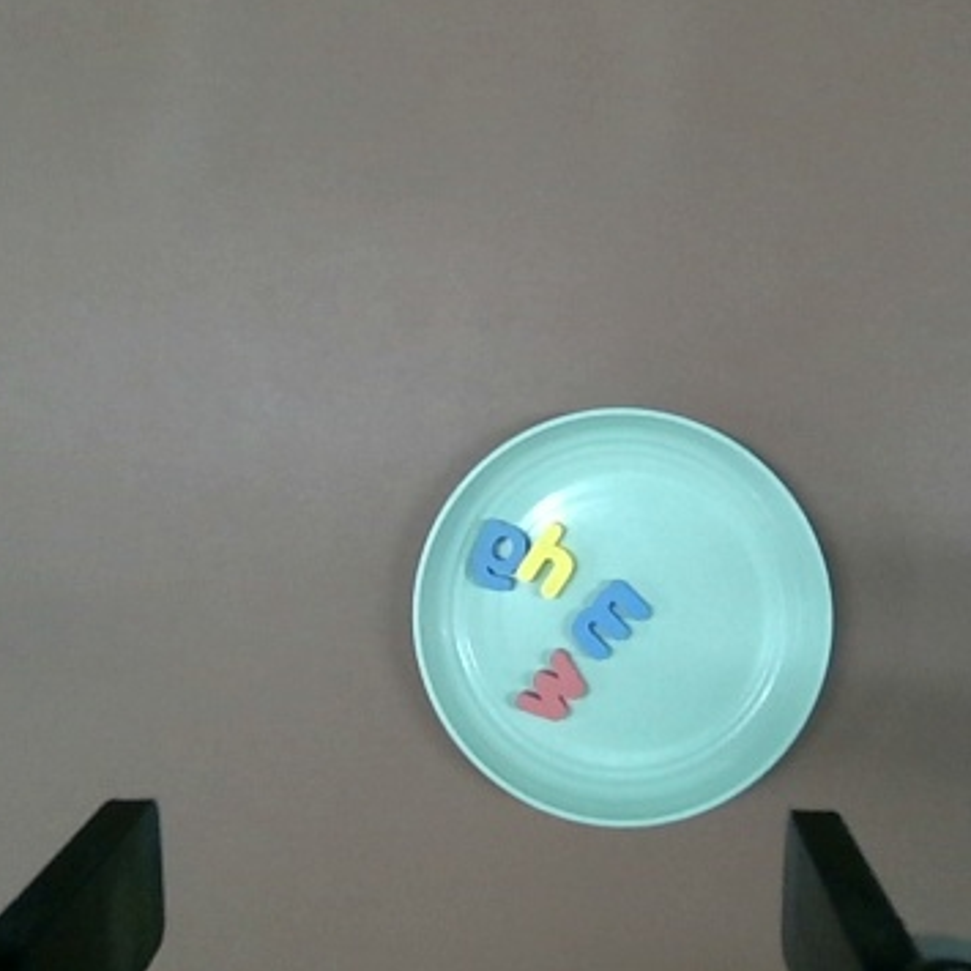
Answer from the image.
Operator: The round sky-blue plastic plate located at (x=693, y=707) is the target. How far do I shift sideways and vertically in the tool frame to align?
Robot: right 3.3 in, then down 3.5 in
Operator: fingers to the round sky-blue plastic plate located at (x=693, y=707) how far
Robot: ~14.6 in
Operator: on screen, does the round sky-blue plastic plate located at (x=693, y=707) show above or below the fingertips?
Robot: above
